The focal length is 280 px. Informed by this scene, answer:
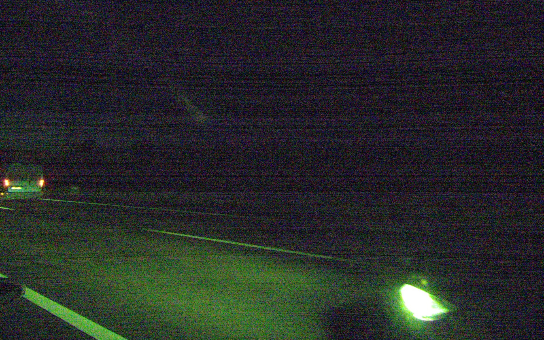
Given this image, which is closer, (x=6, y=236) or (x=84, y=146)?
(x=6, y=236)

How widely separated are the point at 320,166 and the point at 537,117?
28.5 meters

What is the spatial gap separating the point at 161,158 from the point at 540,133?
142ft

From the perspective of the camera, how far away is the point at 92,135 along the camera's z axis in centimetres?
5744

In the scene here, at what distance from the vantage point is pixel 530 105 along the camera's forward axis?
17.6 metres

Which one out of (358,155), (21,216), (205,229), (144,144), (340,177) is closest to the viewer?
(205,229)

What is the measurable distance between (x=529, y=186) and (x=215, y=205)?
20.7 meters

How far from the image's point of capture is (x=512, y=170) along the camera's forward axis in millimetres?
18425

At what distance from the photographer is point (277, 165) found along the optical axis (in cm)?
4224

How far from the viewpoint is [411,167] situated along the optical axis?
1725 inches

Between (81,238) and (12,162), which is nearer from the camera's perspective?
(81,238)

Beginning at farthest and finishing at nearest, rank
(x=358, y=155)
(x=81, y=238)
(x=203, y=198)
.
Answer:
(x=358, y=155) > (x=203, y=198) > (x=81, y=238)

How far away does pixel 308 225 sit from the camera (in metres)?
9.33

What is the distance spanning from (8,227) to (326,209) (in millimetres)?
11831

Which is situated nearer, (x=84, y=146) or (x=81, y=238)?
(x=81, y=238)

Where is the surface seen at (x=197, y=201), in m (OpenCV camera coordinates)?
(-4.88, 1.63, 18.18)

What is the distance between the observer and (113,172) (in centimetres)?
5628

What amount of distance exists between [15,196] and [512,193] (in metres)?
31.4

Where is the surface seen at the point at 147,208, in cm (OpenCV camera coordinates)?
(-645, 165, 1435)

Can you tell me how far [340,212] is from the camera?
1298 cm

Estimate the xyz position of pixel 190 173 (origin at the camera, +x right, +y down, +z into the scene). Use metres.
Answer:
(-12.34, -0.22, 42.15)

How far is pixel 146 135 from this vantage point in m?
54.1

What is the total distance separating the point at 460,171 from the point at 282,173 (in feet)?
73.7
